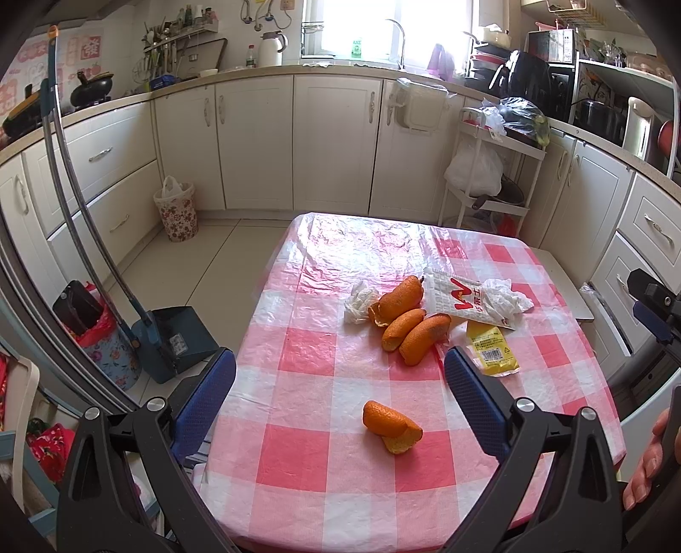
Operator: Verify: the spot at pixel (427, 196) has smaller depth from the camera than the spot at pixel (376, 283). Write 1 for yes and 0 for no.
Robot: 0
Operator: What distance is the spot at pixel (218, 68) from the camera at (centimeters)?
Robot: 107.0
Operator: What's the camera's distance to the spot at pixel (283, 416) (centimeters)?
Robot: 20.1
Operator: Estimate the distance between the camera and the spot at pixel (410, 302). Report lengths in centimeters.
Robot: 29.8
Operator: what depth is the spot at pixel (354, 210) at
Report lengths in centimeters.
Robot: 124.1
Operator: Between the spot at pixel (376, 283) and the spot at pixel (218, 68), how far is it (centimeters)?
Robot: 163.4
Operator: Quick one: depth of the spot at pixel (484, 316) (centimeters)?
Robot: 29.3
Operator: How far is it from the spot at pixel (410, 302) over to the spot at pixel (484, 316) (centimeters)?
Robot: 10.4
